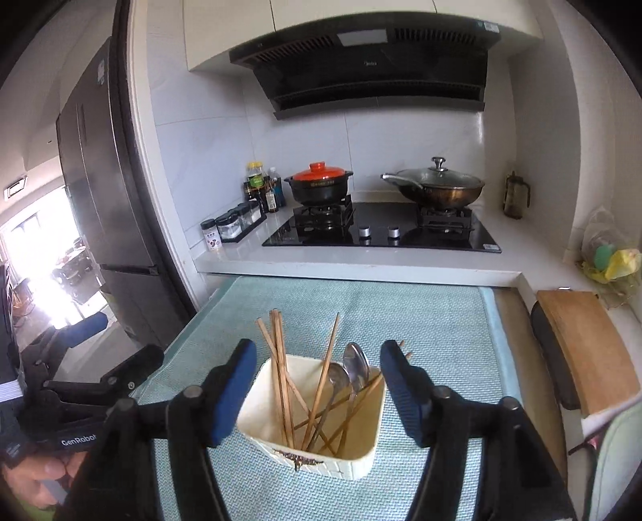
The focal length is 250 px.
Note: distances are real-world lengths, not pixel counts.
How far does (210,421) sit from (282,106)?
3.713 ft

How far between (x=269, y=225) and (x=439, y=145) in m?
0.815

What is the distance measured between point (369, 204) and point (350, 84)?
1.719 ft

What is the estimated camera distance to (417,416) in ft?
0.244

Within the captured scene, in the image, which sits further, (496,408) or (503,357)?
(503,357)

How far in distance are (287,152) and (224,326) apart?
0.882 m

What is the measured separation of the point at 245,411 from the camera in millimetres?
257

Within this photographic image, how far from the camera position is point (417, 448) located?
0.279 metres

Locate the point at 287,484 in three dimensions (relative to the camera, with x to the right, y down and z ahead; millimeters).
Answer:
(-44, 298, 260)

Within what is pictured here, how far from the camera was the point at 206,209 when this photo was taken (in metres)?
0.860

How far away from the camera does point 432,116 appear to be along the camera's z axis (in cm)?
79.5

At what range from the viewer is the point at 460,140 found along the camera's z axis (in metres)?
0.809

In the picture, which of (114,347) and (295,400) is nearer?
(295,400)

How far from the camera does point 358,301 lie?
0.592m

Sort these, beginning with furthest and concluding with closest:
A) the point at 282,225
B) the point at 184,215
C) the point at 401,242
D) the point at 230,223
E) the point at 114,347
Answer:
the point at 114,347 > the point at 282,225 > the point at 230,223 > the point at 184,215 > the point at 401,242

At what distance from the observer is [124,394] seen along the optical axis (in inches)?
3.81

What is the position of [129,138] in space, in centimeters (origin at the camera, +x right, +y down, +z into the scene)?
(-60.4, -44.9, 52.3)

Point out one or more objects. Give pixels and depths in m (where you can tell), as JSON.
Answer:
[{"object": "cream utensil holder", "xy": [353, 465], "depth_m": 0.198}, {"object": "wooden cutting board", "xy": [582, 349]}, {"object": "pale green mat", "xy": [421, 313], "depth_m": 0.521}]
